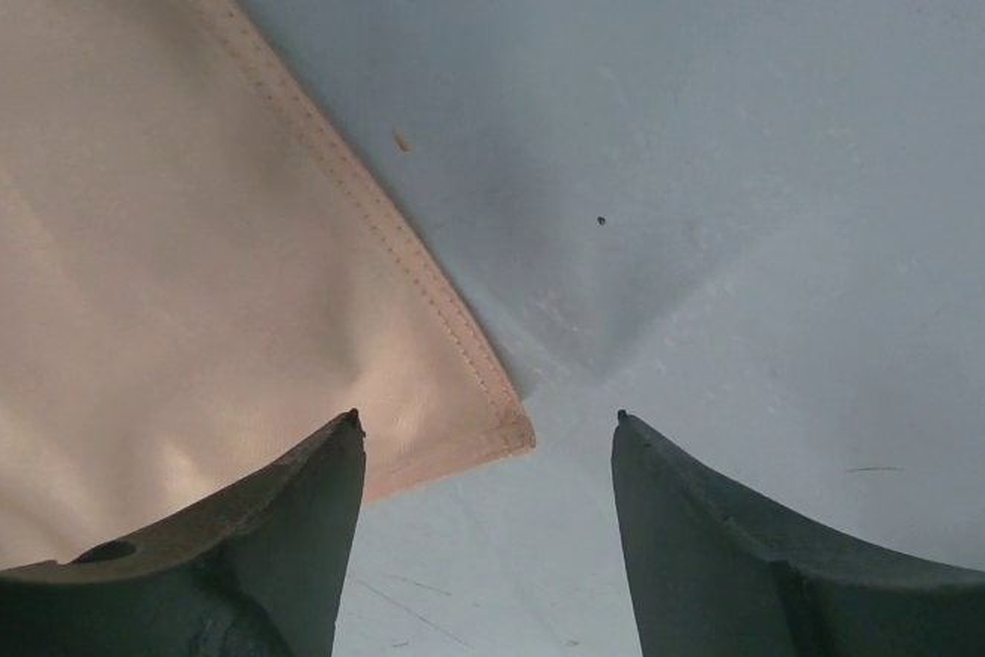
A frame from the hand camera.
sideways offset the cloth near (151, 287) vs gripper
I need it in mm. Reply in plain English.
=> Something like 78 mm to the left.
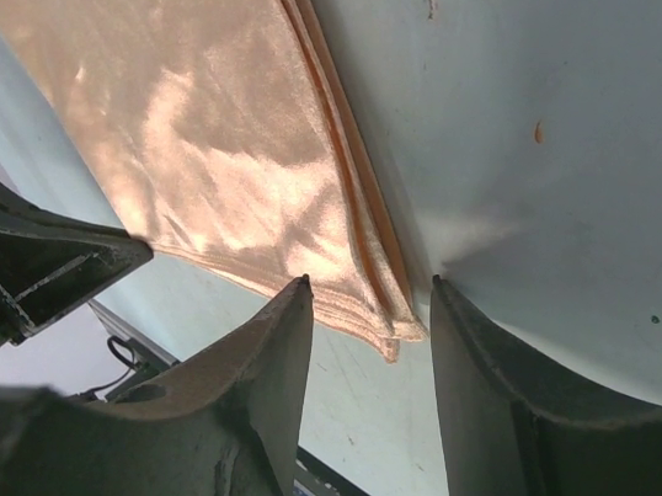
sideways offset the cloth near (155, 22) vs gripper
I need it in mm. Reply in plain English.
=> Something like 72 mm to the left.
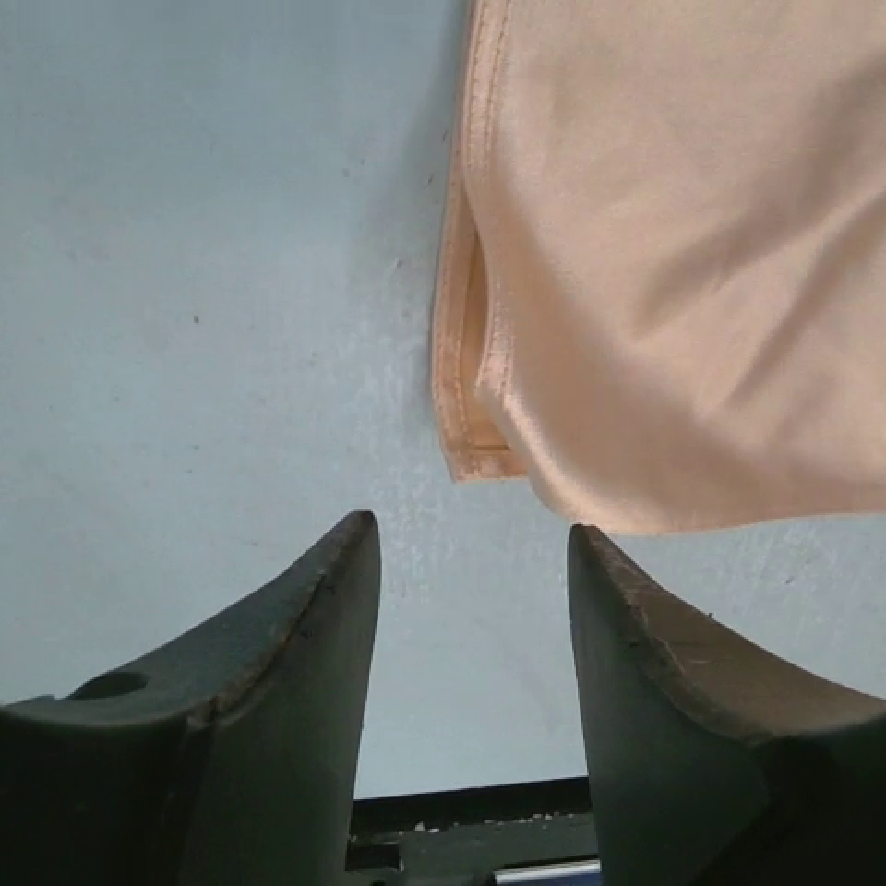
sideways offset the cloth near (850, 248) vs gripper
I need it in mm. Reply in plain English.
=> Something like 96 mm to the right.
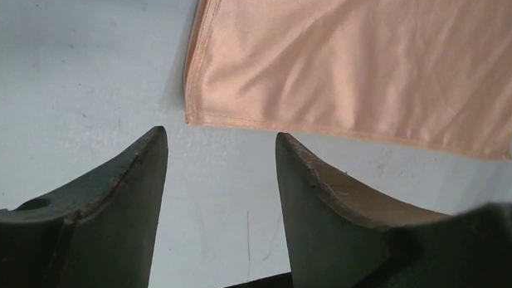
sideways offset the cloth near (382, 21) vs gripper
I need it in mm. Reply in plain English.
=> Something like 123 mm to the right.
